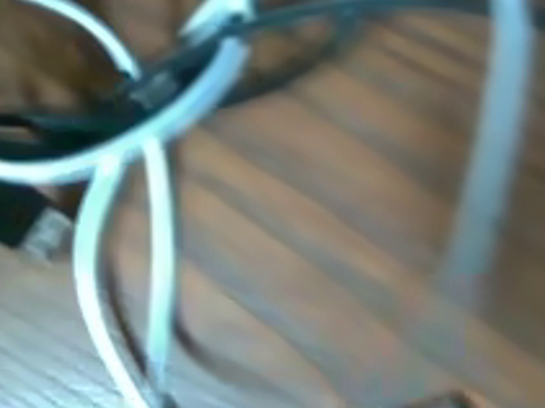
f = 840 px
<question>Let me know the depth of the spot at (435,326).</question>
<answer>19.3 cm</answer>
<question>Kindly provide the distance between the spot at (435,326) and the spot at (130,396).</question>
<answer>7.4 cm</answer>
<question>What's the depth to the spot at (528,233)?</question>
<answer>19.2 cm</answer>
<question>Find the depth of the spot at (479,373).</question>
<answer>19.0 cm</answer>
<question>I want to know how far the spot at (287,386) is from the camera.</question>
<answer>19.6 cm</answer>
<question>Estimate depth: the spot at (365,169).</question>
<answer>19.8 cm</answer>
<question>Can you tell how far the spot at (130,396) is from the camera?</question>
<answer>20.1 cm</answer>
<question>Find the distance between the spot at (202,182) and the camera.</question>
<answer>20.2 cm</answer>
